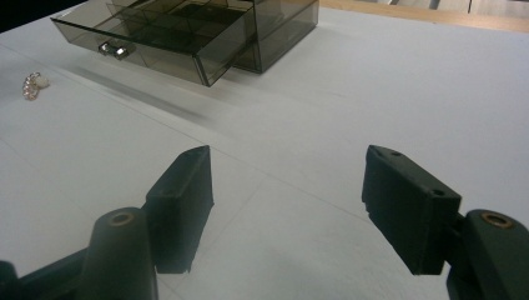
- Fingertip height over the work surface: 6.7 cm
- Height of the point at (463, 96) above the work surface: 0.0 cm
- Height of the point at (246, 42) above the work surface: 4.0 cm
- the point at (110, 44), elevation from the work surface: 4.7 cm
